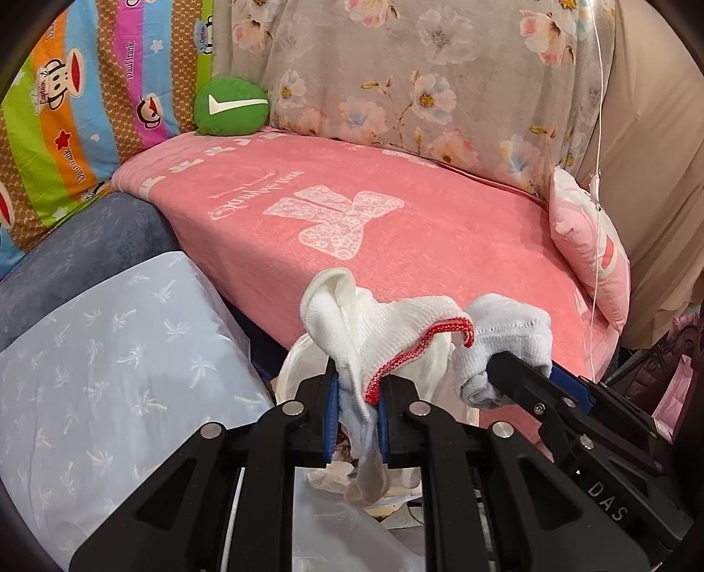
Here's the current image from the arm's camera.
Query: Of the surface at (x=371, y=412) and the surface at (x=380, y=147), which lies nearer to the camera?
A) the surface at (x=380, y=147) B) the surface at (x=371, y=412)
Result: B
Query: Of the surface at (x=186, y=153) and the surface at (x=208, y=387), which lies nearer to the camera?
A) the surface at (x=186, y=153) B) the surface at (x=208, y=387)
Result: B
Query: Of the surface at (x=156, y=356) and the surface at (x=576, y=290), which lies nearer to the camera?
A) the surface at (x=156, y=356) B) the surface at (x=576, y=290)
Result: A
